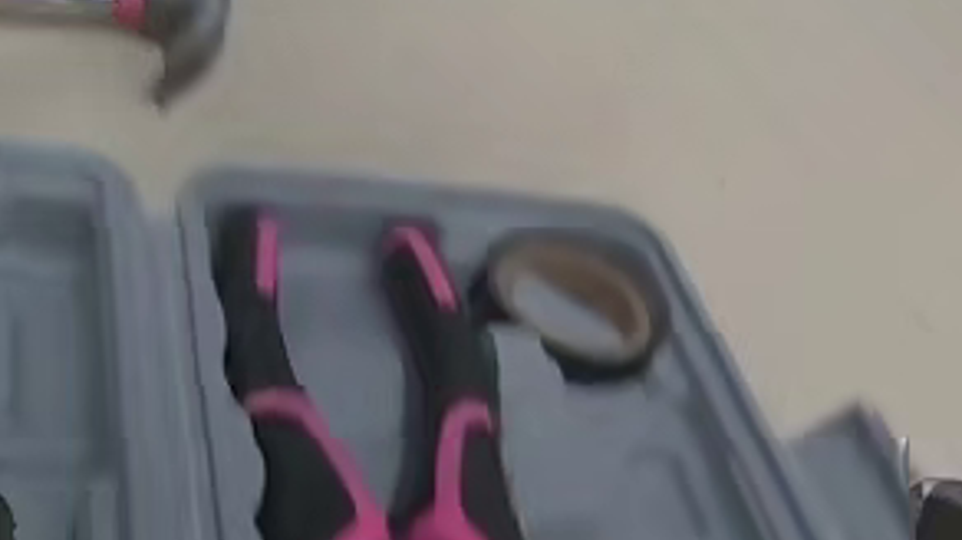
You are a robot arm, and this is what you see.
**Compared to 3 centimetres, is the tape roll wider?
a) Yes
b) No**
a)

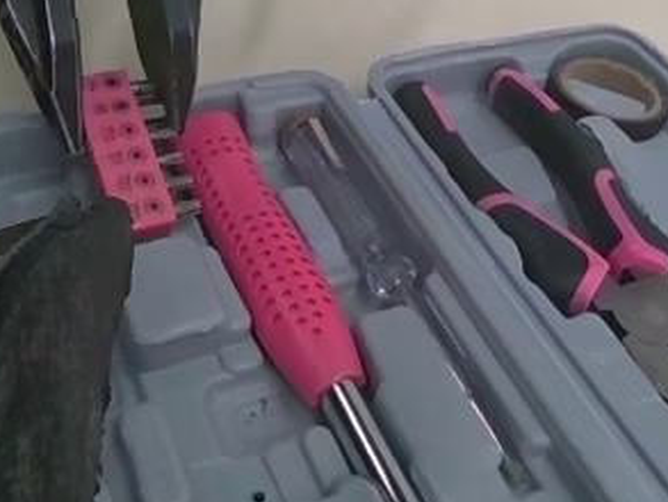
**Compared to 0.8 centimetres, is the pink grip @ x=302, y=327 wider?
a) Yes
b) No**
a)

